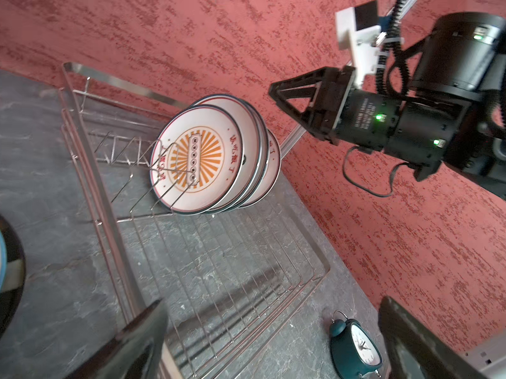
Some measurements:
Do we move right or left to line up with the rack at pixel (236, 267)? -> left
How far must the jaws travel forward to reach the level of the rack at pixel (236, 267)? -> 9.2 inches
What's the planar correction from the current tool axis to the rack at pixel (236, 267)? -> left 2.5 inches, then down 8.4 inches
